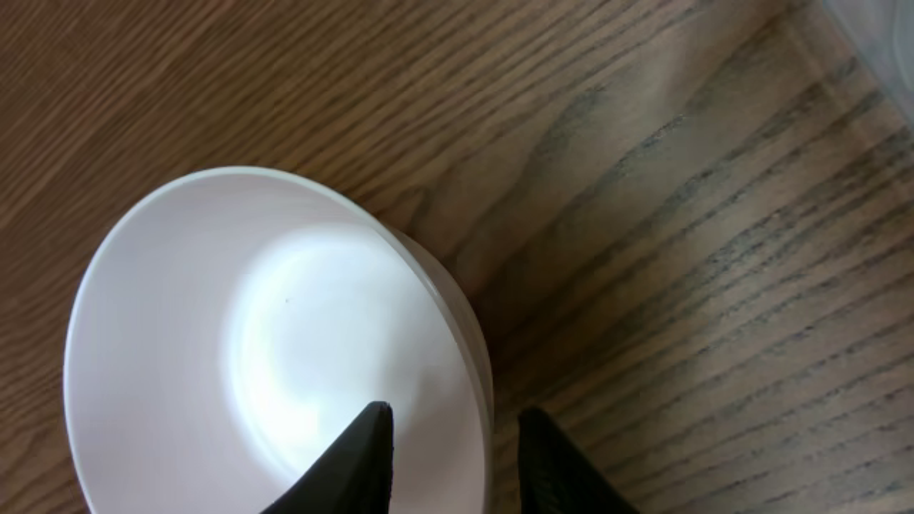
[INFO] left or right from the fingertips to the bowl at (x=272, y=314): left
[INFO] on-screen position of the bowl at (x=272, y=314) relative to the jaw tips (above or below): above
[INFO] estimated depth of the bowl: 0.148 m
